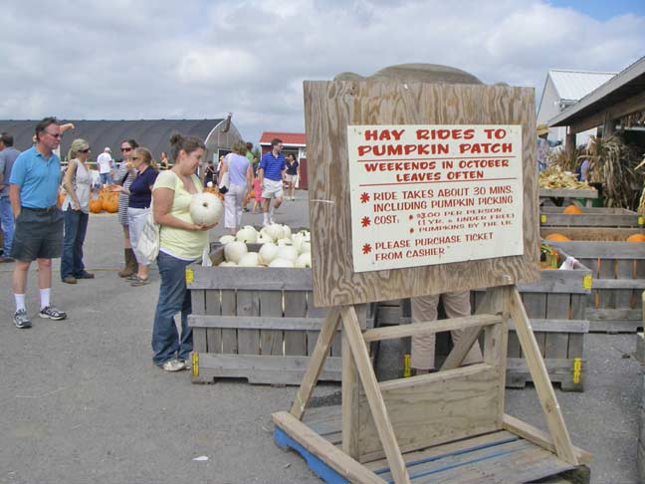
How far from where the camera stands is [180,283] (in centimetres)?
530

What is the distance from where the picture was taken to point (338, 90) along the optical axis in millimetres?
3201

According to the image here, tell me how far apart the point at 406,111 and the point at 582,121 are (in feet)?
45.0

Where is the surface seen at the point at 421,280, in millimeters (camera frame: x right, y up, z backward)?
(545, -211, -3514)

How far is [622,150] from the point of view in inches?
454

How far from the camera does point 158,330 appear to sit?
5.44 meters

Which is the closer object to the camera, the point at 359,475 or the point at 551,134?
the point at 359,475

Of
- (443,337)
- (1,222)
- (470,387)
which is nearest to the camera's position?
(470,387)

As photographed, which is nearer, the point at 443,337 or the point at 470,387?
the point at 470,387

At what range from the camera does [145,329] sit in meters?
6.79

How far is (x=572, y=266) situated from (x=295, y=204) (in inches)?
784

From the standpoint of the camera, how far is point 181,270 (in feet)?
17.4

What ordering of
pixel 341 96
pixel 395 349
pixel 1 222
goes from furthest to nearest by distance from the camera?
pixel 1 222 → pixel 395 349 → pixel 341 96

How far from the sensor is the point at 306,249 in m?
6.24

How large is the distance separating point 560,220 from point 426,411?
531cm

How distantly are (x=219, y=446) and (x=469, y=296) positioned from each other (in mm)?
2165

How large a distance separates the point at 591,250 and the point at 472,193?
3483mm

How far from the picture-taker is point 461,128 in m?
3.53

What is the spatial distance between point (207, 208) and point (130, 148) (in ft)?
15.6

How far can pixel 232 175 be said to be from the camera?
1212cm

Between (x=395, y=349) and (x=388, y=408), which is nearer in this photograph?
(x=388, y=408)

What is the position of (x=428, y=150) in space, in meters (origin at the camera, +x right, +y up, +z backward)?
(0.57, 0.49, -3.45)

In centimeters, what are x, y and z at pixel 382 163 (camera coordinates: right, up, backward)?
(31, 41, -334)
